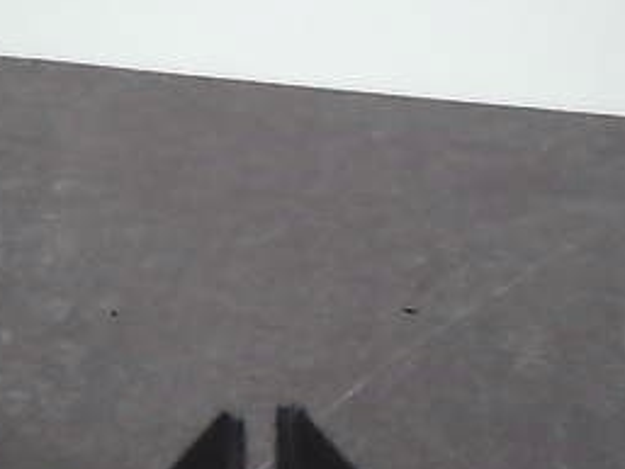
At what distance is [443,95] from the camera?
0.740 m

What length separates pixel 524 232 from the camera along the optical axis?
0.561 m

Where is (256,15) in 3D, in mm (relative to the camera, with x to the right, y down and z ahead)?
(-37, -144, 715)

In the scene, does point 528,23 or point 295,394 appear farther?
point 528,23

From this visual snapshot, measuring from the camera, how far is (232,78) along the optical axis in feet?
2.378

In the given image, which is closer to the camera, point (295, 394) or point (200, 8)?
point (295, 394)

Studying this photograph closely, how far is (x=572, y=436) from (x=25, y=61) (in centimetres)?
45.3

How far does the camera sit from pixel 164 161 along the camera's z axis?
58.9 centimetres

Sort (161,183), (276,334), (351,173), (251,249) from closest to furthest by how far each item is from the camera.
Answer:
1. (276,334)
2. (251,249)
3. (161,183)
4. (351,173)

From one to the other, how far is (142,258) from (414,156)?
21.0 centimetres

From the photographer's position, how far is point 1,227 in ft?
1.640

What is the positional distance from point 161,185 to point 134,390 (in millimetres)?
180

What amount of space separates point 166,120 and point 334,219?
0.152 meters

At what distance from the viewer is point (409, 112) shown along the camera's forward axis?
2.311 ft

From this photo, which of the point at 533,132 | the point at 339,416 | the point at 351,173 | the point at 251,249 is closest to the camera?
the point at 339,416

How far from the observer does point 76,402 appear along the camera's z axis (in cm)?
38.8

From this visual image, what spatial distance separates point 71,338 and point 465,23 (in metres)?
0.395

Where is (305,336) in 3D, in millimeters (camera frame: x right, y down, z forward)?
(-3, 41, 446)

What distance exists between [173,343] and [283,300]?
0.060m

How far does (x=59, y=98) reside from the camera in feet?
2.147

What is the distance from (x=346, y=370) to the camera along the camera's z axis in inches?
16.83

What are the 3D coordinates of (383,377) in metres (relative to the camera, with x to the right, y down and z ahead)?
(0.027, 0.055, 0.427)

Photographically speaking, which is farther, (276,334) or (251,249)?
(251,249)
